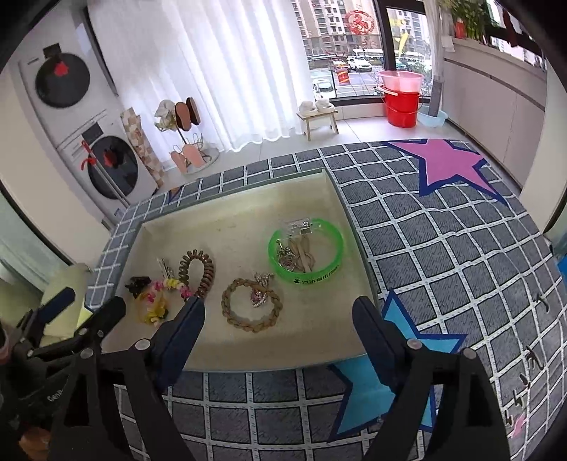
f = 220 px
Depth of pixel (217, 128) from the viewer? (Unit: millimetres) Return JSON. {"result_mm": 1594}
Estimate the camera's range to pixel (403, 213). (Unit: millimetres) Return JSON. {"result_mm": 219}
How far back from the lens is pixel (95, 202)? (Unit: millimetres) Return JSON. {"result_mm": 1031}
What's the depth to pixel (228, 378)? (Unit: millimetres) Return JSON. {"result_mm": 161}
Which one is farther, camera-wise: pixel (354, 337) or pixel (94, 198)? Return JSON. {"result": "pixel (94, 198)"}
From this vantage point, how far off is pixel (133, 284)? (Unit: millimetres) Return JSON. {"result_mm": 236}
